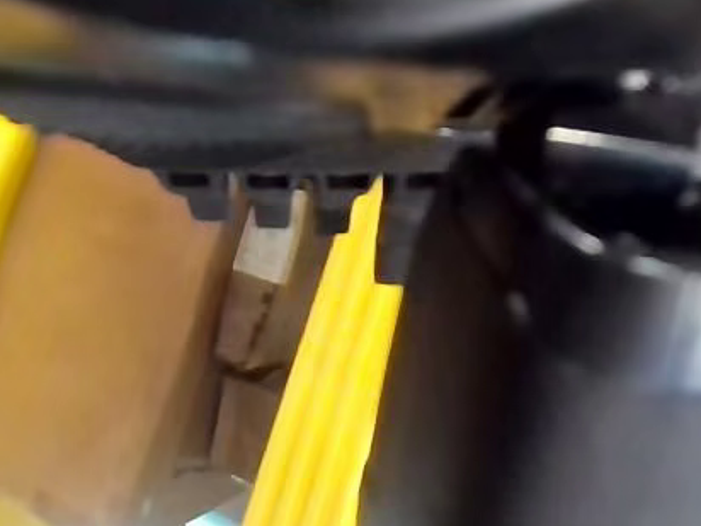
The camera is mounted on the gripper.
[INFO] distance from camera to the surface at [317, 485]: 22.4 centimetres
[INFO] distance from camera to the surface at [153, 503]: 45.9 centimetres
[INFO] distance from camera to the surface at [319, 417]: 23.1 centimetres
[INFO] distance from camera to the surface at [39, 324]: 50.4 centimetres
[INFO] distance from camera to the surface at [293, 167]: 9.7 centimetres
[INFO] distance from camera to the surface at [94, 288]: 49.0 centimetres
